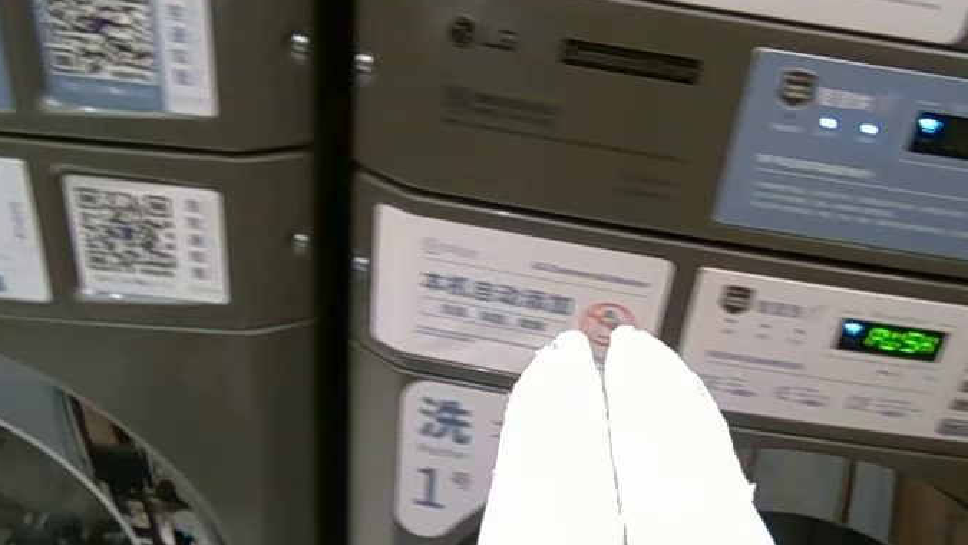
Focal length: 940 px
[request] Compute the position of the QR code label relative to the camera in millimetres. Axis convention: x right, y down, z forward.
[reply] -252, -111, 621
